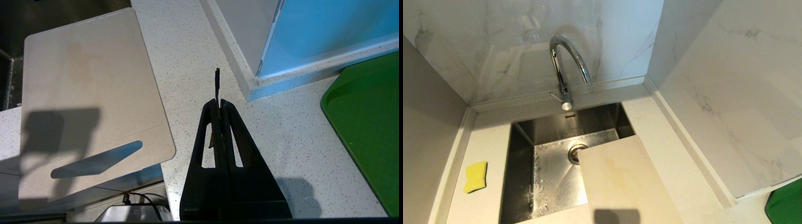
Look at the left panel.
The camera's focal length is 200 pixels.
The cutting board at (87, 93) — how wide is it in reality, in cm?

26.4 cm

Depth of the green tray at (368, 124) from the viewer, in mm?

333 mm

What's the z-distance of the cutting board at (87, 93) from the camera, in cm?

39.4 cm

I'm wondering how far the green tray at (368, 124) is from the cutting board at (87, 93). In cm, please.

51.4 cm

